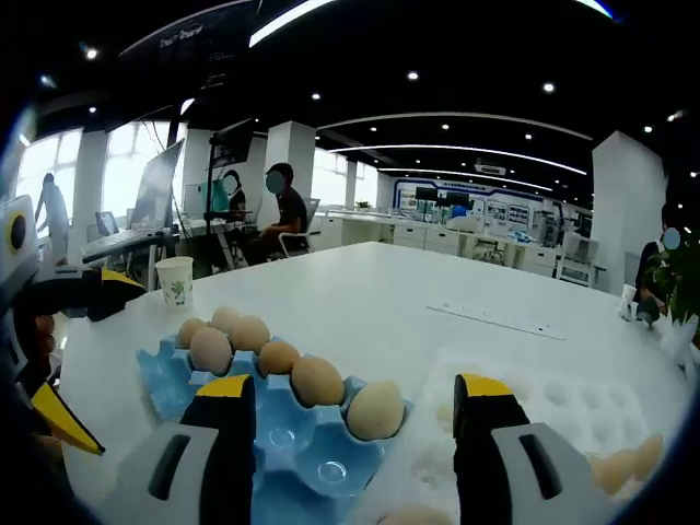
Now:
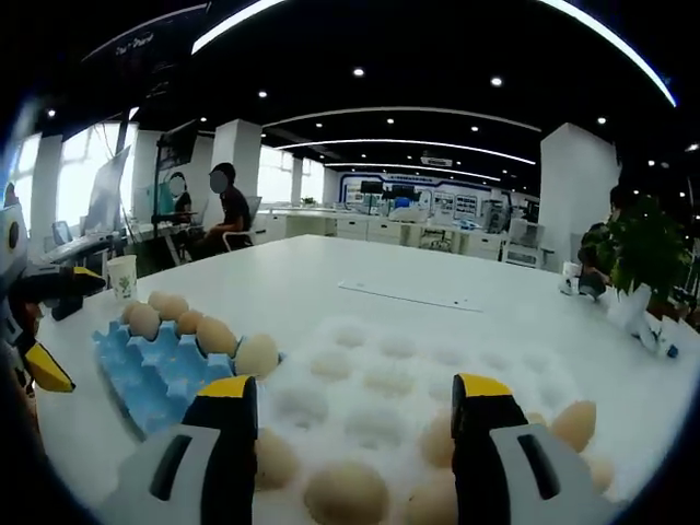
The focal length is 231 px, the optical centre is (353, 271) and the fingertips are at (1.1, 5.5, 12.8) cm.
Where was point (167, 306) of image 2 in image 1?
[241, 331]
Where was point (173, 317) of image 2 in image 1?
[251, 347]
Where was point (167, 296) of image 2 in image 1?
[238, 319]
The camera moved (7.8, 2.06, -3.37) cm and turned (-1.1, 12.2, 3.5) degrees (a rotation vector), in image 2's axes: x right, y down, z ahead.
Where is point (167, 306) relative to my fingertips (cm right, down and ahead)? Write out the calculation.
Same point in image 1: (241, 331)
Lens distortion: too large to triangulate
Estimated depth ≈ 20.9 cm
Right of the camera ≈ -22.3 cm
Down from the camera ≈ 4.3 cm
From the fingertips = (right, down, depth) − fingertips = (-22.3, 4.3, 20.9) − (1.1, 5.5, 12.8) = (-23.4, -1.2, 8.1) cm
Is that point where the fingertips would close? no
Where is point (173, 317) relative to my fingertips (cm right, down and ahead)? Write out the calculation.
Same point in image 1: (251, 347)
Lens distortion: too large to triangulate
Estimated depth ≈ 20.6 cm
Right of the camera ≈ -21.1 cm
Down from the camera ≈ 5.4 cm
From the fingertips = (right, down, depth) − fingertips = (-21.1, 5.4, 20.6) − (1.1, 5.5, 12.8) = (-22.2, -0.1, 7.8) cm
Is that point where the fingertips would close? no
